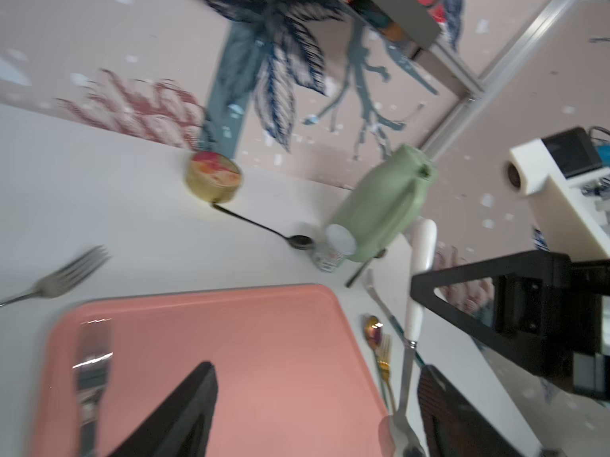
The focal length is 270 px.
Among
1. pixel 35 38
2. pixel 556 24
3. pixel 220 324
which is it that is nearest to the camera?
pixel 220 324

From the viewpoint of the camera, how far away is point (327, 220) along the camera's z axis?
2.197 ft

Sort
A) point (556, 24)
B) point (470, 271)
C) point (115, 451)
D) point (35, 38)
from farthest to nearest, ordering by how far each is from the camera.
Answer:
point (556, 24), point (35, 38), point (470, 271), point (115, 451)

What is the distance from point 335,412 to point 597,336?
12.75 inches

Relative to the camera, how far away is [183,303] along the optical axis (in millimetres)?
359

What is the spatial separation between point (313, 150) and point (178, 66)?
0.362 metres

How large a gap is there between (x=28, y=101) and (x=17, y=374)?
402 mm

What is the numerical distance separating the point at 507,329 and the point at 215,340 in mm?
313

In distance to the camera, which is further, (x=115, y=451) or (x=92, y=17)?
(x=92, y=17)

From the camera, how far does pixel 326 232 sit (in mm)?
514

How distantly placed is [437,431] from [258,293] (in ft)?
1.186

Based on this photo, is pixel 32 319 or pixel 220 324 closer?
pixel 32 319

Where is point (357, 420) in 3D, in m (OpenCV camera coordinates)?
(0.074, 0.252, 0.376)

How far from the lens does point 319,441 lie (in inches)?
13.17

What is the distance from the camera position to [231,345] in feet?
1.166

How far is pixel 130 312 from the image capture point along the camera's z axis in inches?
12.72

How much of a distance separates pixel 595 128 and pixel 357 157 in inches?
21.63

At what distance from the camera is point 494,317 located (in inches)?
7.10

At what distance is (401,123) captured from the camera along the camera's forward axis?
30.66 inches

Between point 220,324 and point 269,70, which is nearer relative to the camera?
point 220,324

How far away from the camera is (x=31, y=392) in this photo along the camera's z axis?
248mm

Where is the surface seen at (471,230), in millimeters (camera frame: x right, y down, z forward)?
(481, 4, 744)

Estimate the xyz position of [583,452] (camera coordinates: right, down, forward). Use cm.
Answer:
(59.1, 44.4, 54.2)
